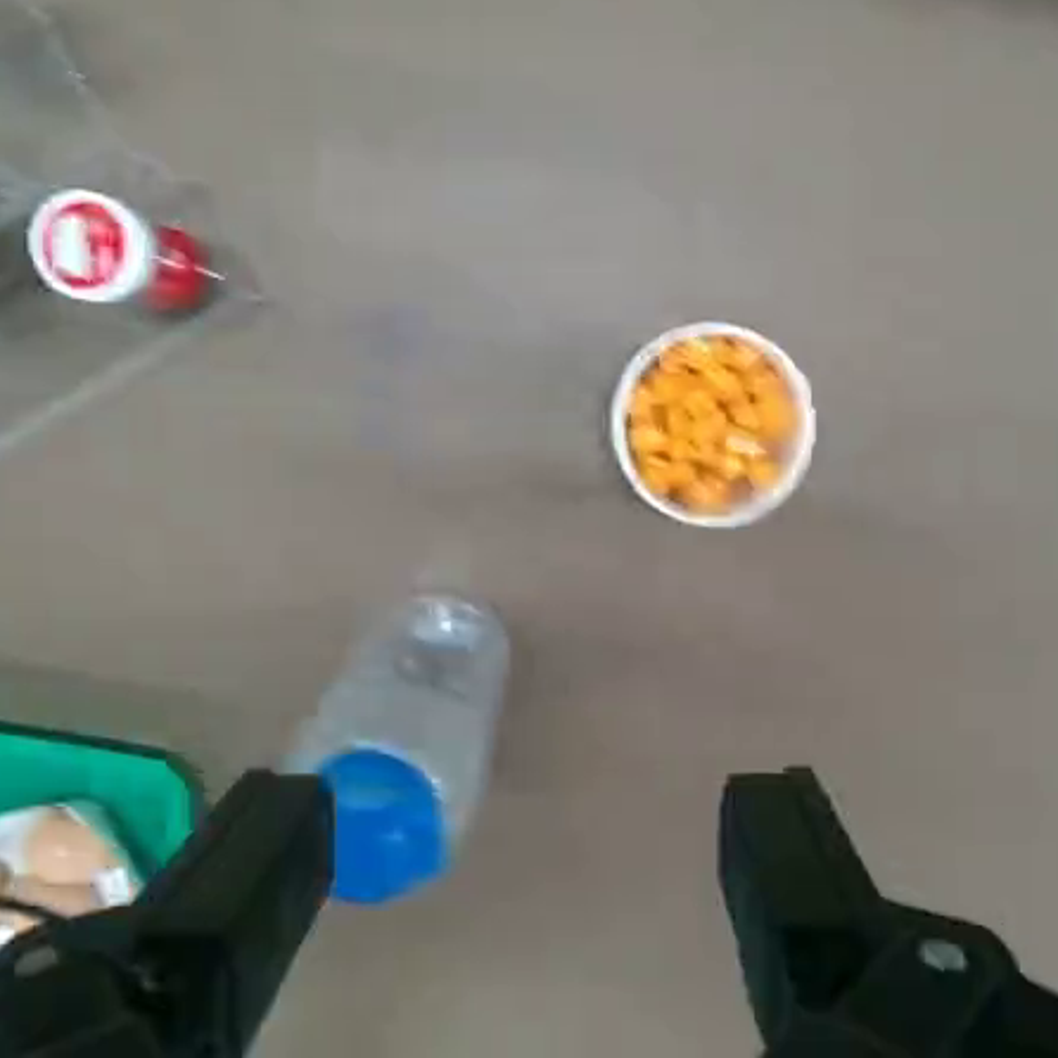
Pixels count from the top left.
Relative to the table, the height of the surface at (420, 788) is 9 in.
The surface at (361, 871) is 10 in above the table.
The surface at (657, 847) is 0 in above the table.
